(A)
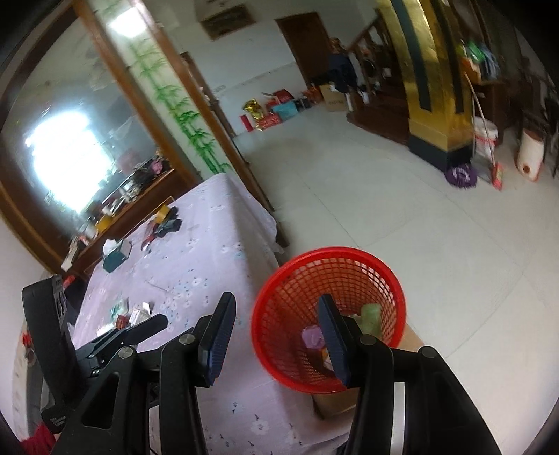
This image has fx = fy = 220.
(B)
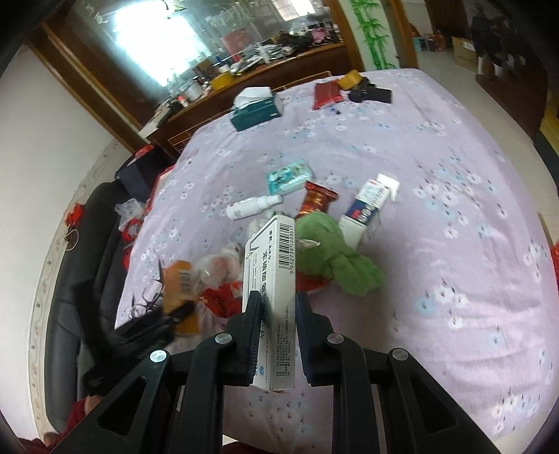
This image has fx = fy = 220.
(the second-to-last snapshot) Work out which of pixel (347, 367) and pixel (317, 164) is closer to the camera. pixel (347, 367)
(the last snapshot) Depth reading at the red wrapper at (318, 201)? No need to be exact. 0.29 m
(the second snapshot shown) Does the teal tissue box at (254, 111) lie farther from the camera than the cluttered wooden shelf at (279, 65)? nope
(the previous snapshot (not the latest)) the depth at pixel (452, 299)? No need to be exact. 0.78 m
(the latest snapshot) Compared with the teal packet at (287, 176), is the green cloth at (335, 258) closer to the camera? yep
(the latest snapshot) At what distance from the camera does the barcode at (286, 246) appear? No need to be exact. 0.13 m
